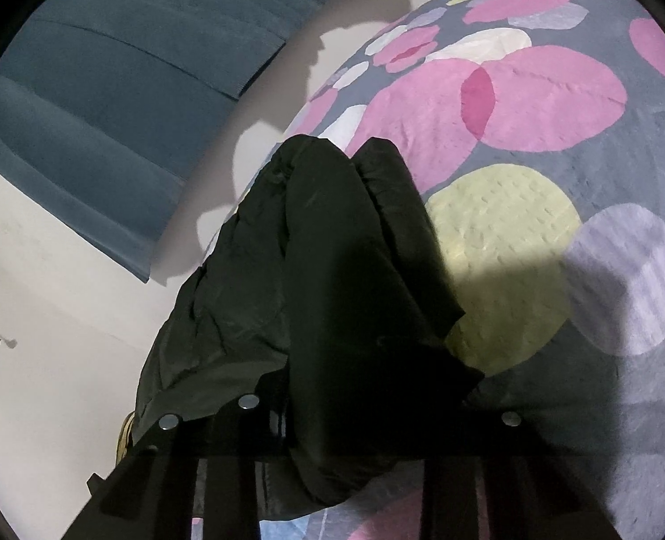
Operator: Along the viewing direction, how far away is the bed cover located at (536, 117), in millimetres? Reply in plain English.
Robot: Seen from the camera, the bed cover located at (536, 117) lies at a depth of 92 mm.
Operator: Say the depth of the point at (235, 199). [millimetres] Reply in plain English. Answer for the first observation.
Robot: The camera sees the point at (235, 199) at a depth of 737 mm.
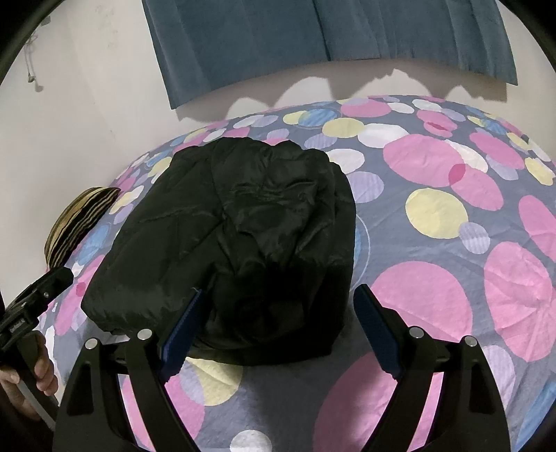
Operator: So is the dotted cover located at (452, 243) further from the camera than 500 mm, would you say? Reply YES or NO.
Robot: NO
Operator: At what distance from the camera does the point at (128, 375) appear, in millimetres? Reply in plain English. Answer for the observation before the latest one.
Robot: The camera is separated from the point at (128, 375) by 961 mm.
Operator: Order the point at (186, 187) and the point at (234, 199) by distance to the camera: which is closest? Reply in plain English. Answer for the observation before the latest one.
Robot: Looking at the point at (186, 187) and the point at (234, 199), the camera sits closer to the point at (186, 187).
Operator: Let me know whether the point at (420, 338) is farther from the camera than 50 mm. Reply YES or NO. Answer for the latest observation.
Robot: YES
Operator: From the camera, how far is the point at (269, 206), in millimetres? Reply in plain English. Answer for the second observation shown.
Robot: The z-distance from the camera to the point at (269, 206) is 184 mm.
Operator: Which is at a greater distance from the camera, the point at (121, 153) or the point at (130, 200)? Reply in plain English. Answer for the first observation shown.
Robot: Out of the point at (121, 153) and the point at (130, 200), the one further from the camera is the point at (130, 200).
